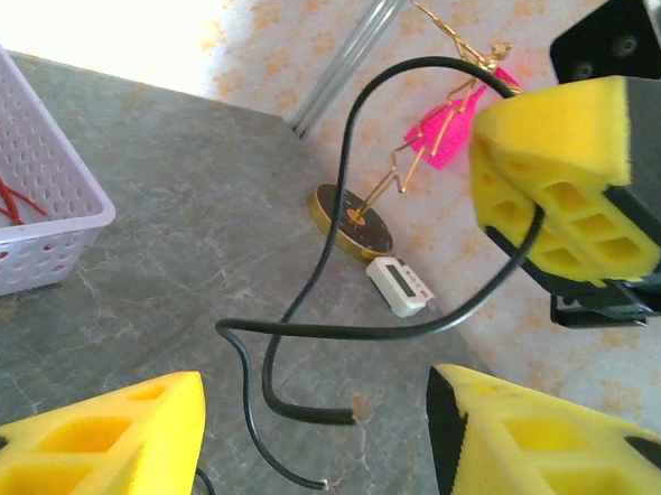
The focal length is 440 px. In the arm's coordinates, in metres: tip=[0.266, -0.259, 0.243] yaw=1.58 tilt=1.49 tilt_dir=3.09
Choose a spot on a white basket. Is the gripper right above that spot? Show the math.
White basket: at (7, 259)
Going straight down, the gripper lands: below the image
Gap right in the image ≈ -0.111 m
Gap up in the image ≈ 0.154 m
Image right, in the arm's axes = (cos(yaw), sin(yaw)) = (cos(1.58), sin(1.58)) = (-0.009, 1.000)
Image up, in the arm's axes = (-sin(yaw), cos(yaw)) = (-1.000, -0.009)
Move = gap right × image right + gap up × image up = -0.111 × (-0.009, 1.000) + 0.154 × (-1.000, -0.009) = (-0.153, -0.112) m
Target = tip + move = (0.266, -0.259) + (-0.153, -0.112) = (0.113, -0.371) m
Distance to move = √((-0.153)² + (-0.112)²) = 0.190 m
Lined up (within 0.02 m)? 0.190 ≥ 0.02, so no
